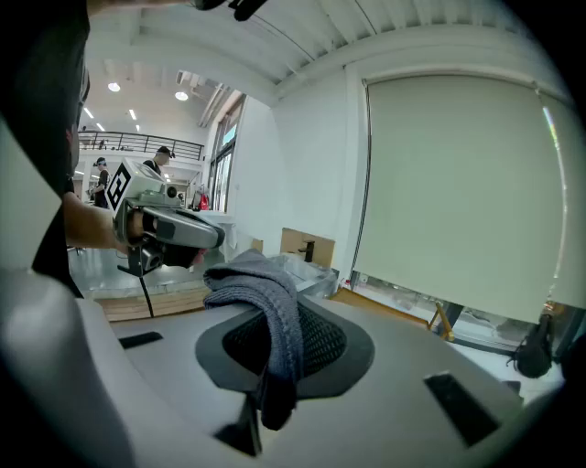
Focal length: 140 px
Input: Where along the depth axis is the point at (365, 208), counting from the camera? Use a full sentence.
Output: The camera is separated from the point at (365, 208) by 1.05 metres.
Input: the point at (259, 141) further from lens than the point at (320, 186)
Return a boolean.
Output: true
Input: Give me the depth of the point at (212, 171). Use a full sentence.
Output: Along the camera's viewing axis, the point at (212, 171) is 4.85 metres out.
Input: camera to the point at (254, 118) distance pls
Use a full sentence.
Output: Measured from the camera, the point at (254, 118) is 2.07 metres away.
Input: Which sits further from the lens, the point at (274, 203) or the point at (247, 117)? Use a full sentence.
Output: Looking at the point at (247, 117) and the point at (274, 203), the one further back is the point at (247, 117).
Input: How far apart, point to point, are the point at (212, 171) and the point at (259, 141)? Use a full sentence.
Output: From the point at (212, 171) to the point at (259, 141) it is 4.12 metres.
Input: Please give distance of the point at (365, 208) from the point at (320, 186). Use a full sentence.
Output: The point at (320, 186) lies at a distance from the point at (365, 208) of about 0.42 metres.
